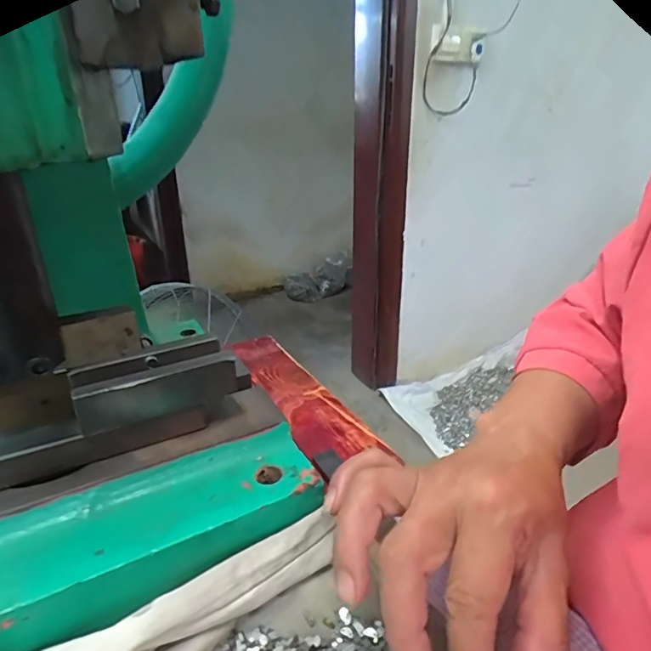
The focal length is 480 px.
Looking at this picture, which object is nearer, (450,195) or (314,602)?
(314,602)

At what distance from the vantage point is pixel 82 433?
0.809 ft

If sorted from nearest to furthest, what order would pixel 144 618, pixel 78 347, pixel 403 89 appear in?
pixel 144 618 → pixel 78 347 → pixel 403 89

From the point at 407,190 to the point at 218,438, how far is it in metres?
1.36

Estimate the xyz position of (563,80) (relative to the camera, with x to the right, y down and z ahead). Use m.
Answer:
(0.813, -0.837, 1.630)

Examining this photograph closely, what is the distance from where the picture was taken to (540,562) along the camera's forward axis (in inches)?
8.24

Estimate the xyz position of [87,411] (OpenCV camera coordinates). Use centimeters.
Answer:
(-12.2, 4.4, 24.4)

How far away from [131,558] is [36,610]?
0.04m

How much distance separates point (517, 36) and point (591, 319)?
143.4cm

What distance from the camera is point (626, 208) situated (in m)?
2.06

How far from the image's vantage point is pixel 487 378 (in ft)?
6.43

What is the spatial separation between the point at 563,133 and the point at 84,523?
6.589 feet

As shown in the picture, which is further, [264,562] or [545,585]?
[264,562]

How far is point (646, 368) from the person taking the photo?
0.24 meters

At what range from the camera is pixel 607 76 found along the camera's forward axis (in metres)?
1.70

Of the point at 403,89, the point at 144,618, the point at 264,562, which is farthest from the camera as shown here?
the point at 403,89

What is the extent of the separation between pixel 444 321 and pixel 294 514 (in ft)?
5.56

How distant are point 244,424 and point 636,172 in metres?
2.25

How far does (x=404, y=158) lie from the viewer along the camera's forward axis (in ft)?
4.78

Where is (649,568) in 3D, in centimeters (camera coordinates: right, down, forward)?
(14.1, 10.6, 20.8)

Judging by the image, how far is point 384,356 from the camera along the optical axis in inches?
72.75

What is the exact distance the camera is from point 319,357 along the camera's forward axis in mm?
2166

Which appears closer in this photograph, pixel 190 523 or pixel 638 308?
pixel 190 523
